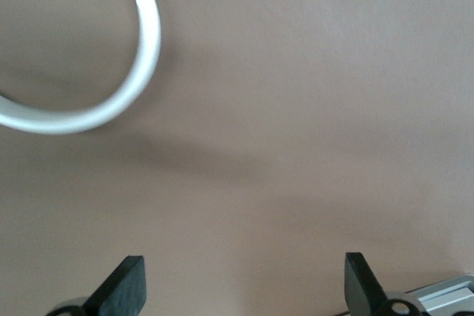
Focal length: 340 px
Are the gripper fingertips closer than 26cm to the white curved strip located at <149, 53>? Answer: yes
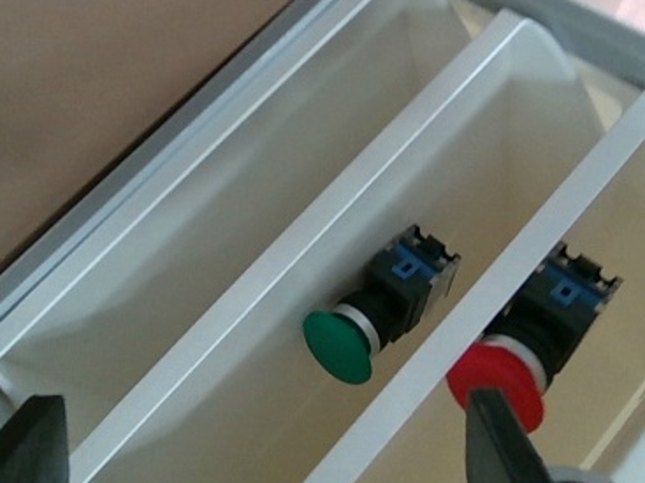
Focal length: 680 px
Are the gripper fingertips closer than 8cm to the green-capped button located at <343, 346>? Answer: no
